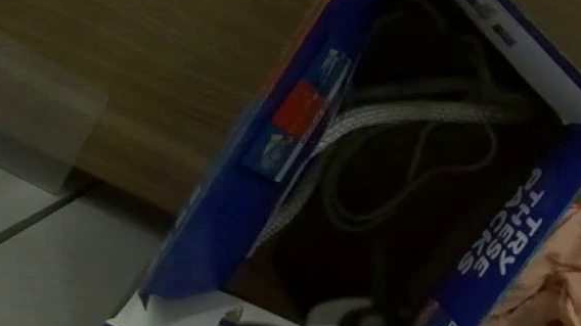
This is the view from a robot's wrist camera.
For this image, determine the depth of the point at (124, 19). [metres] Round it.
Maybe 0.61m.

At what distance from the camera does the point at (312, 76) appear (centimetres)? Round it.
About 40cm from the camera.

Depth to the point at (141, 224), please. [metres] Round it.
About 0.65m.

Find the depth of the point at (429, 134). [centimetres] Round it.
It's roughly 59cm from the lens.

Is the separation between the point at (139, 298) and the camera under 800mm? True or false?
true

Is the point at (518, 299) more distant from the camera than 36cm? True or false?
true

